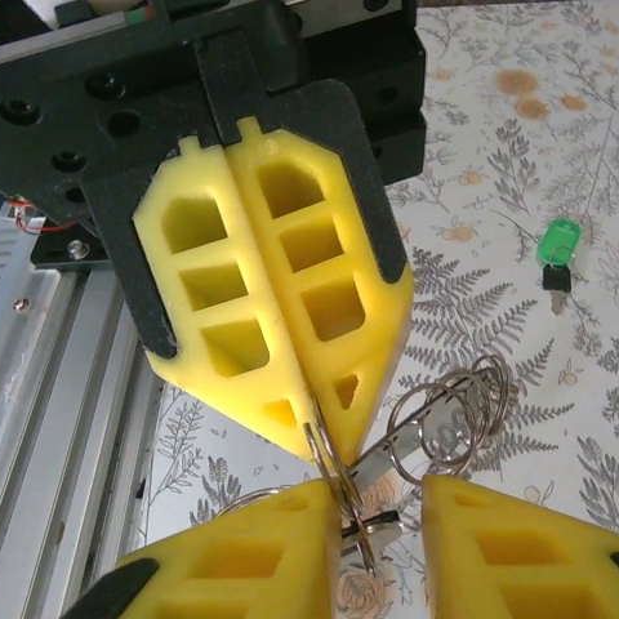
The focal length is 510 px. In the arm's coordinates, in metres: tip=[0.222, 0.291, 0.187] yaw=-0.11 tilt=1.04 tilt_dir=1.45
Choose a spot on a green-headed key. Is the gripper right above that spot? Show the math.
Green-headed key: at (557, 248)
Going straight down, the gripper lands at: (378, 592)
Gap right in the image ≈ 0.125 m
Gap up in the image ≈ 0.200 m
Image right, in the arm's axes = (cos(yaw), sin(yaw)) = (cos(-0.11), sin(-0.11)) = (0.994, -0.110)
Image up, in the arm's axes = (-sin(yaw), cos(yaw)) = (0.110, 0.994)
Move = gap right * image right + gap up * image up = 0.125 * (0.994, -0.110) + 0.200 * (0.110, 0.994) = (0.146, 0.185) m
New position = tip + move = (0.222, 0.291) + (0.146, 0.185) = (0.368, 0.476) m
Distance to move = sqrt(0.146^2 + 0.185^2) = 0.236 m
Lined up (within 0.02 m)? 0.236 >= 0.02, so no
